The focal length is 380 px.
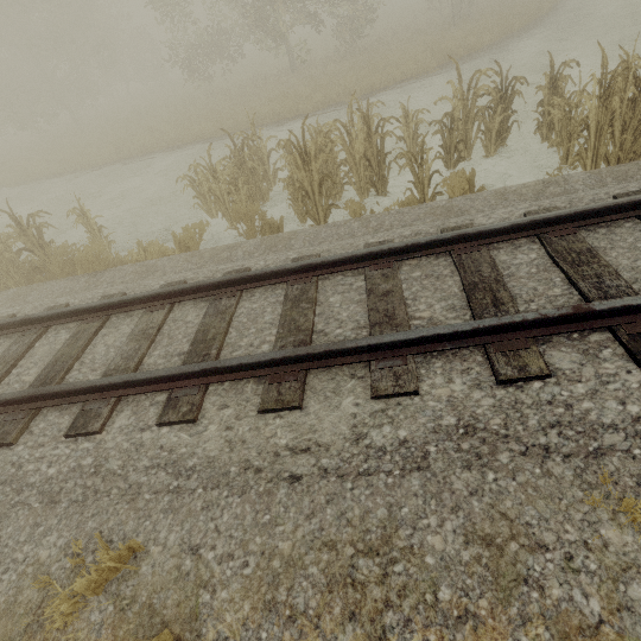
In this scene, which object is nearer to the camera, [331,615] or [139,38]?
[331,615]

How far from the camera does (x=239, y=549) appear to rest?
2654 millimetres

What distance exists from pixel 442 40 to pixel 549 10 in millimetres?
6882

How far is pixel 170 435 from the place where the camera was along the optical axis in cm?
342

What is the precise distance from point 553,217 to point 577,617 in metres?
3.59

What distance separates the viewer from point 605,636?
1.88m

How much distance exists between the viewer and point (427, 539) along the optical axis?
7.77 feet

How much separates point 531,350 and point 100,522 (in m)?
3.74

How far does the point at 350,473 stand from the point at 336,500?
8.6 inches

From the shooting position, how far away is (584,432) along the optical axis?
99.3 inches

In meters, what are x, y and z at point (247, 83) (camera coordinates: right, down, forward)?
(-4.11, -13.51, 22.04)

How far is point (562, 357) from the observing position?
9.57 feet

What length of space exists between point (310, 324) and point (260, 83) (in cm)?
2242

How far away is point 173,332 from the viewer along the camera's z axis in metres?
4.67

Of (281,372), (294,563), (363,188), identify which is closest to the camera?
(294,563)

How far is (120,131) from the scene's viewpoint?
856 inches

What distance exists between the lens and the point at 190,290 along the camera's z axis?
198 inches

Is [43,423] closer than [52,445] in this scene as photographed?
No

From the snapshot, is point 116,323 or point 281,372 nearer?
point 281,372

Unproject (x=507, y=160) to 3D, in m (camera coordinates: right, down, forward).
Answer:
(4.06, -3.45, 8.07)

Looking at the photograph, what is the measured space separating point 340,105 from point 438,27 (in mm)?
12262

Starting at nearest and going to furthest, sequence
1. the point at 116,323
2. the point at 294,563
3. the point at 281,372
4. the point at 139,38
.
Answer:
the point at 294,563
the point at 281,372
the point at 116,323
the point at 139,38

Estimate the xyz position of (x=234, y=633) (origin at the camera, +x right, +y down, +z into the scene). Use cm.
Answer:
(-53, 193, 235)
